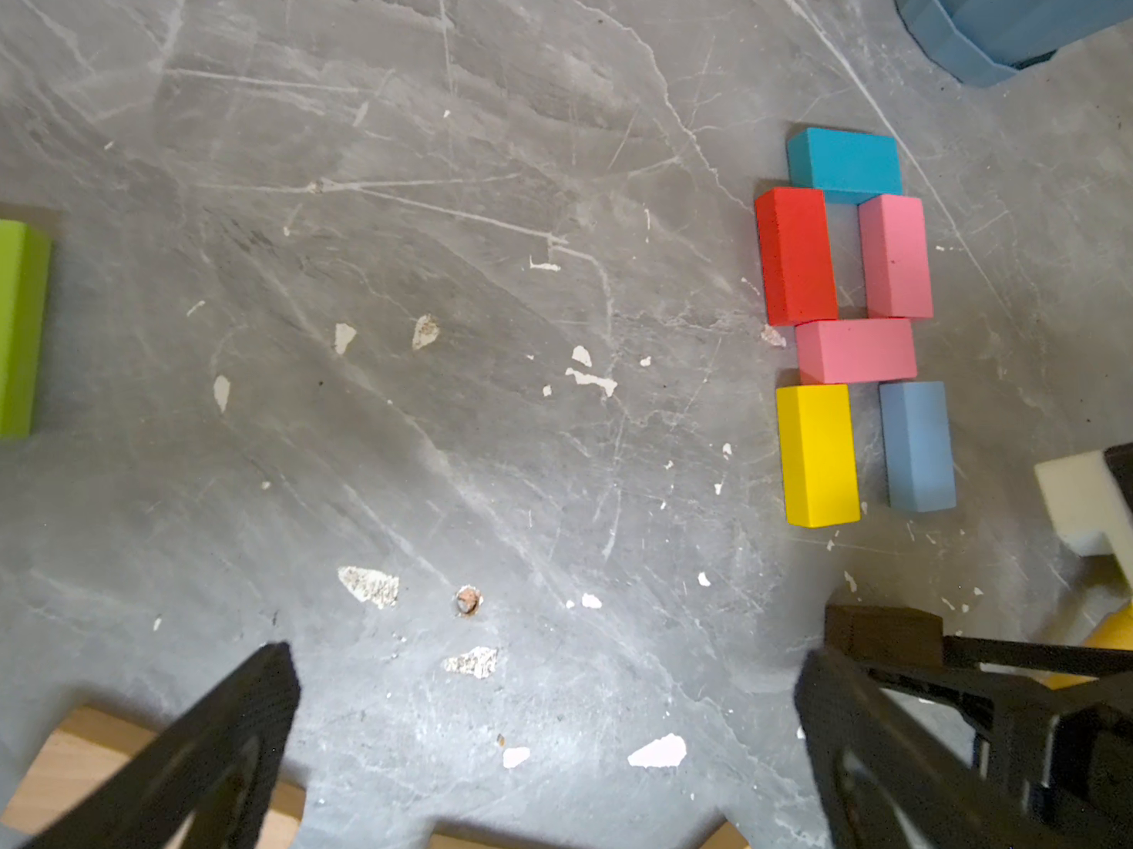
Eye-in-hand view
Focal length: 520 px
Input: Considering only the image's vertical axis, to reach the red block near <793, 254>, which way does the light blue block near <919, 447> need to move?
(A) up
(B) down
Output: A
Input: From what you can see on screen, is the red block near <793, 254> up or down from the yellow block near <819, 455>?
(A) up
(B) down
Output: A
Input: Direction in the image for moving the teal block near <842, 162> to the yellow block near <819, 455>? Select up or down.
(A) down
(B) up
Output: A
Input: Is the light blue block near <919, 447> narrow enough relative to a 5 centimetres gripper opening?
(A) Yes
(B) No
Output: A
